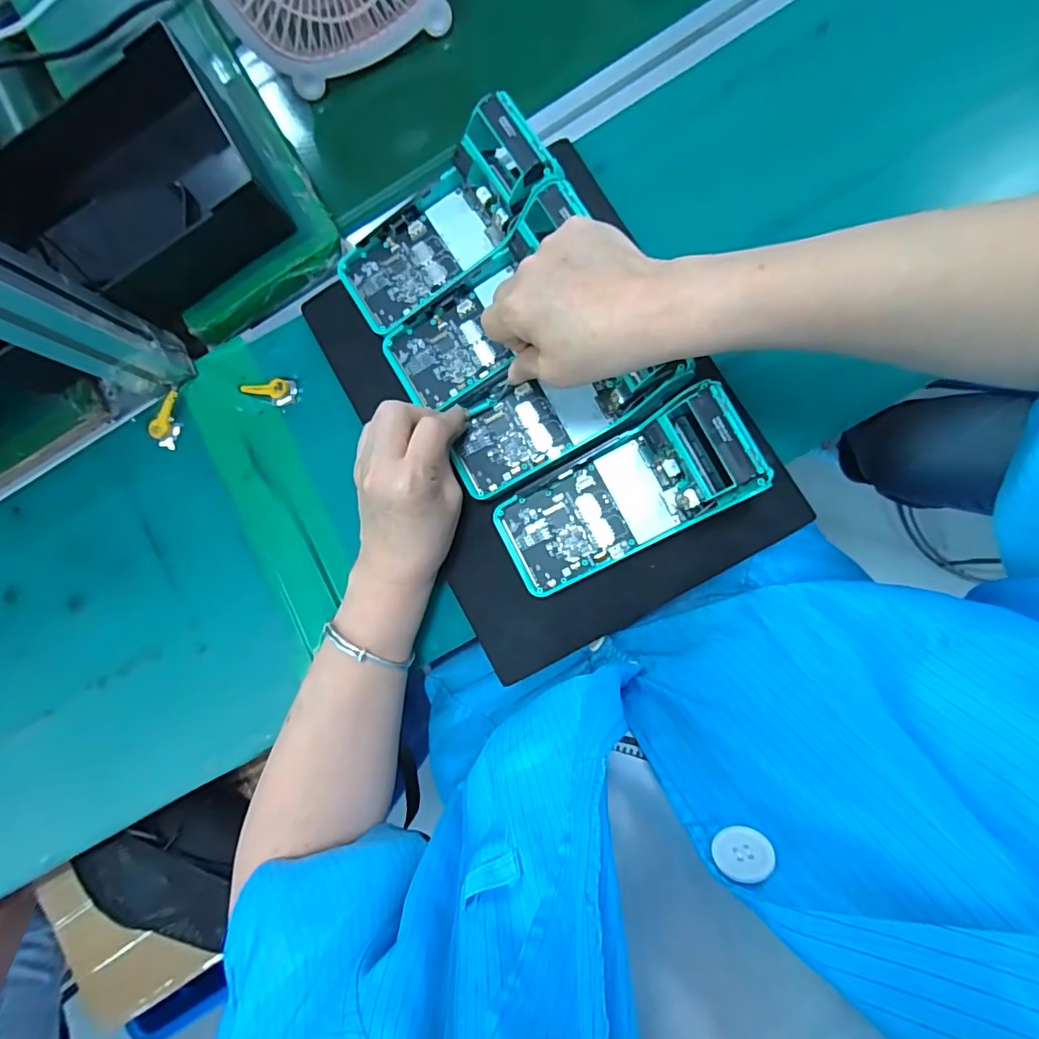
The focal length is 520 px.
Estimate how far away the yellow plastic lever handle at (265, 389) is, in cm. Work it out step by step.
Opposite edges: (241, 392), (290, 383)
True span across the view ~ 4.2 cm
Span in pixels = sqrt((290 - 241)**2 + (392 - 383)**2) = 50 px
Depth = focal length * true span / span in pixels = 520 * 4.2 / 50 = 43.7 cm
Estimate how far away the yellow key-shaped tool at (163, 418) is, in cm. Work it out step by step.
Opposite edges: (170, 390), (160, 441)
True span across the view ~ 4.4 cm
Span in pixels = sqrt((170 - 160)**2 + (441 - 390)**2) = 52 px
Depth = focal length * true span / span in pixels = 520 * 4.4 / 52 = 44.0 cm
